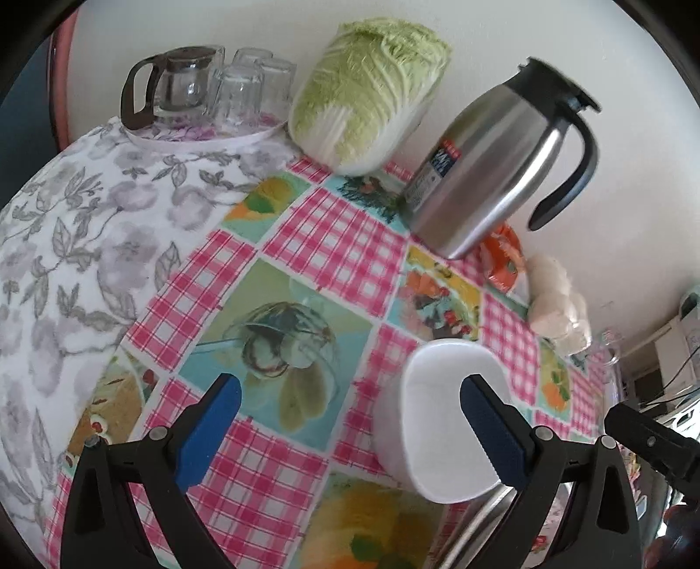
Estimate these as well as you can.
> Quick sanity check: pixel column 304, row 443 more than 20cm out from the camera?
No.
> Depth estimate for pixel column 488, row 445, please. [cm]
About 8.0cm from the camera.
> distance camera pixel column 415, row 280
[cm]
Looks like 27.3cm.
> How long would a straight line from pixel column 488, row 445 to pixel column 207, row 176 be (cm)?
That's roughly 31.4cm.
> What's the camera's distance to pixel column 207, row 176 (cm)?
Somewhere near 23.4cm.
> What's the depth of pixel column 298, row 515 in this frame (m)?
Around 0.134m.
